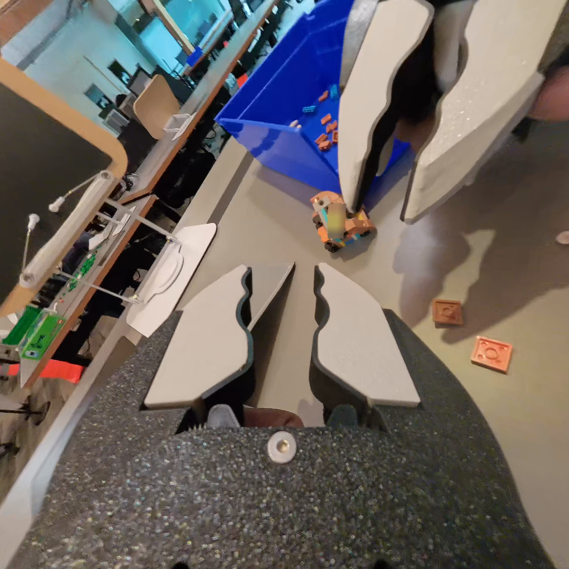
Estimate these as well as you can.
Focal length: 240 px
The distance from the camera to point [114, 172] comes out to 0.414 meters.
The estimated depth of point [567, 327] from the camera is 0.129 meters.
distance from point [354, 287] to point [114, 172] is roughly 0.489 meters
Point [167, 327] appears at a camera distance of 0.086 meters.
The camera is separated from point [248, 63] by 2.001 meters.
